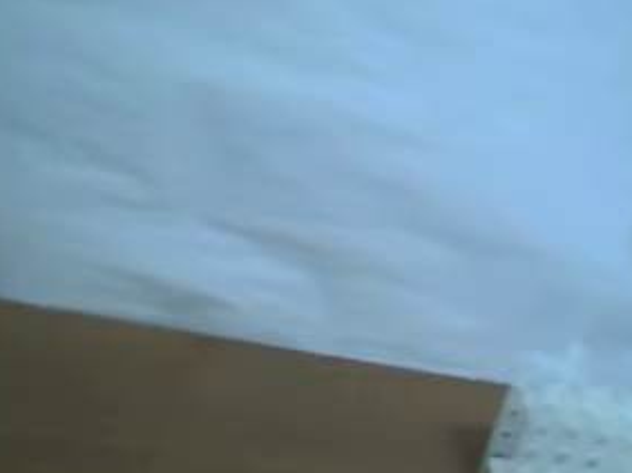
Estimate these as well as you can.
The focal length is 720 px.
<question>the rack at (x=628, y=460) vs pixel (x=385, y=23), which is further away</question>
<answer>pixel (x=385, y=23)</answer>
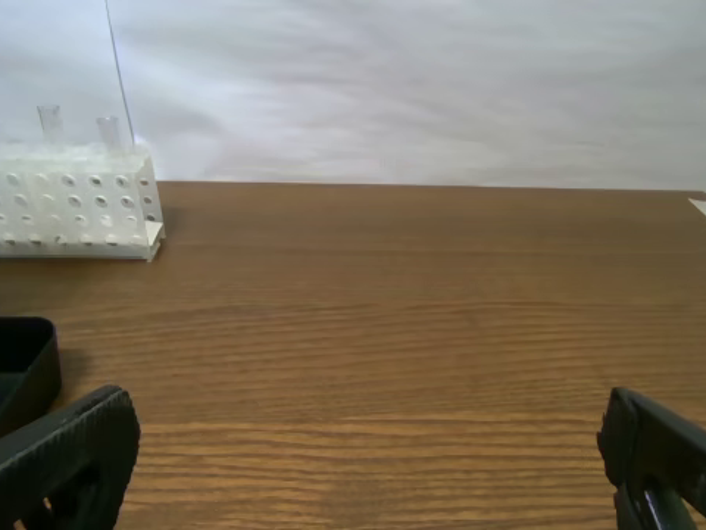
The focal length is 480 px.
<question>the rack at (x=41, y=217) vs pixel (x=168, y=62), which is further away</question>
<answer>pixel (x=168, y=62)</answer>
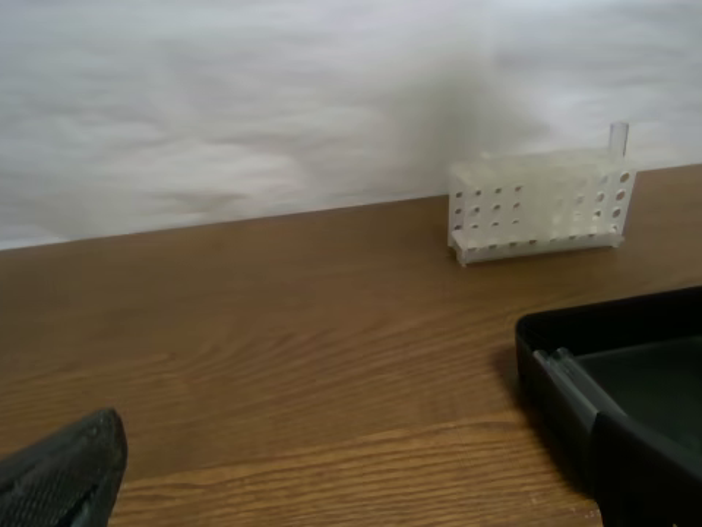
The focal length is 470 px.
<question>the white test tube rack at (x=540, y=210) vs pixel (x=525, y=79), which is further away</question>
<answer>pixel (x=525, y=79)</answer>
